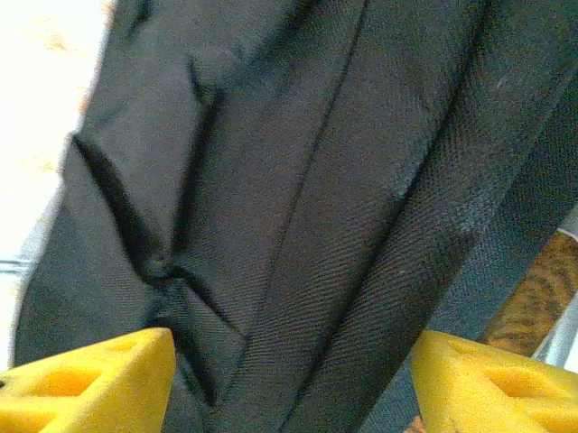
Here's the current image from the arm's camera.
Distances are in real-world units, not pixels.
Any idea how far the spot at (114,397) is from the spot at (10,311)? 0.821 m
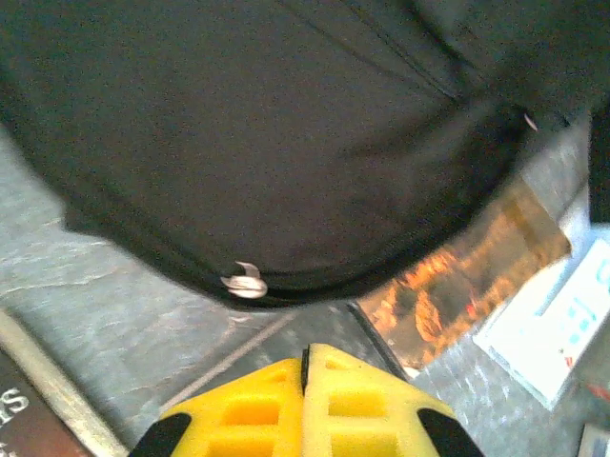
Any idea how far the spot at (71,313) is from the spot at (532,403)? 0.351 m
